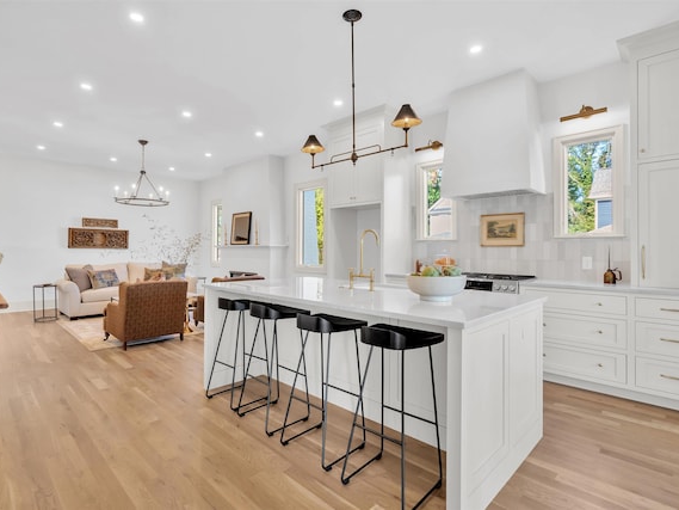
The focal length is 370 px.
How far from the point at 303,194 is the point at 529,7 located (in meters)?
4.54

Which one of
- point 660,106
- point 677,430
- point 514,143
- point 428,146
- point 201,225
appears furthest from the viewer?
point 201,225

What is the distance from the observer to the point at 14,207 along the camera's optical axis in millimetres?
6767

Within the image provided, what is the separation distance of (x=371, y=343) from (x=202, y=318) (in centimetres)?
449

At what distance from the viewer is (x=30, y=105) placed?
4427mm

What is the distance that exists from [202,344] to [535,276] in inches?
157

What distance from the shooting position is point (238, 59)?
3455mm

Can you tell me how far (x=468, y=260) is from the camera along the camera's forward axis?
458 cm

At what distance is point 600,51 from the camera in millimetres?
3420

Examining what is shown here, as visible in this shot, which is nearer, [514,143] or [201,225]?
[514,143]

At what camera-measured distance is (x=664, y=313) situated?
2977mm

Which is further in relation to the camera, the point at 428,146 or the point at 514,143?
the point at 428,146

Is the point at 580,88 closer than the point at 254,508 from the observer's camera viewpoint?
No

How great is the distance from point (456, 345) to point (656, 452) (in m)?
1.77

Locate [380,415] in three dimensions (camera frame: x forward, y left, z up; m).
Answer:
(2.58, -0.27, -1.10)

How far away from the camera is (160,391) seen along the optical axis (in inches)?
125

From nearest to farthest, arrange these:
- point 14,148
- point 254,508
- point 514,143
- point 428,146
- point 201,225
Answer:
point 254,508 < point 514,143 < point 428,146 < point 14,148 < point 201,225

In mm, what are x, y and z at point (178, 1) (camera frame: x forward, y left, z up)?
(2631, 1150, 1802)

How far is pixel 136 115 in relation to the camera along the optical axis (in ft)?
15.7

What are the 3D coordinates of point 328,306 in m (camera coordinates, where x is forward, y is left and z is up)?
(2.15, 0.06, -0.29)

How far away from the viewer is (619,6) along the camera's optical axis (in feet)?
9.15

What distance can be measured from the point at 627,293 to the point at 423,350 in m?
2.00

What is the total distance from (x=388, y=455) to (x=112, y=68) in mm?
4115
